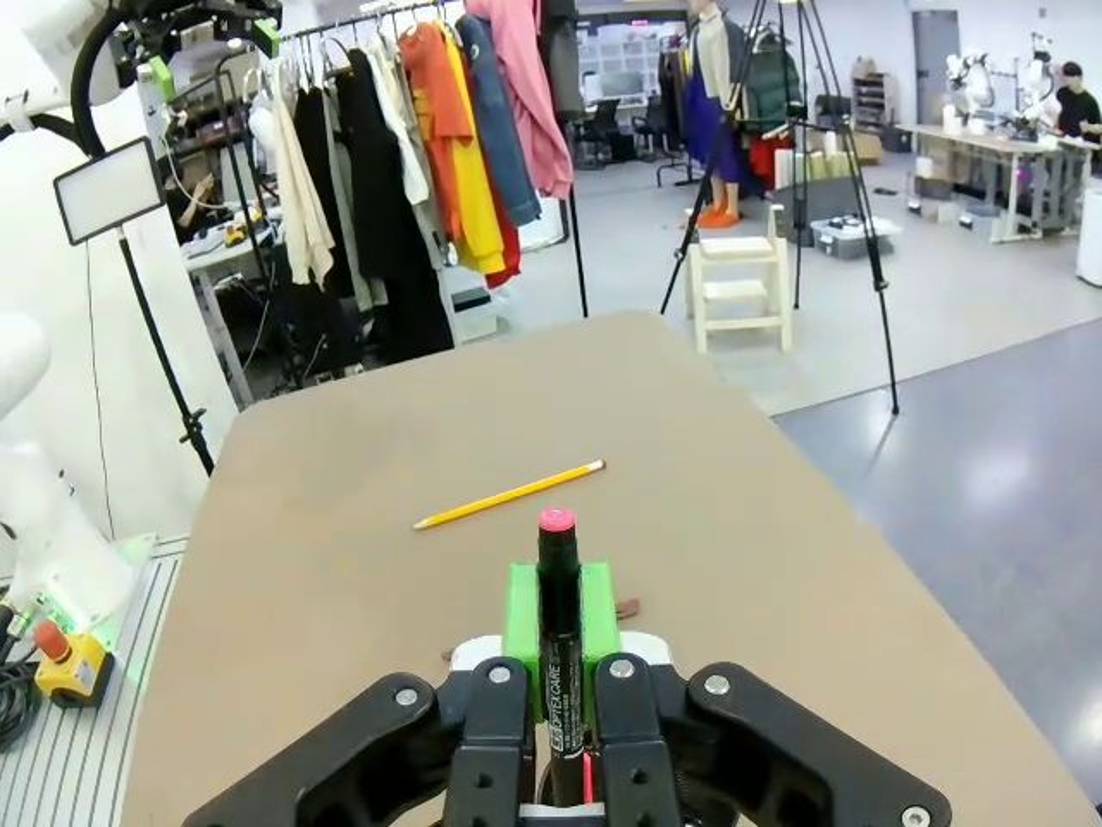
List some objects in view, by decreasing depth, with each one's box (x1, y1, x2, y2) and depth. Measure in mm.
clothes rack: [656, 34, 696, 188], 5155 mm
mannequin: [689, 0, 746, 229], 3642 mm
white step stool: [685, 205, 792, 353], 2517 mm
yellow shirt: [444, 31, 505, 274], 1741 mm
orange shirt: [399, 22, 474, 243], 1546 mm
pink shirt: [467, 0, 573, 198], 1504 mm

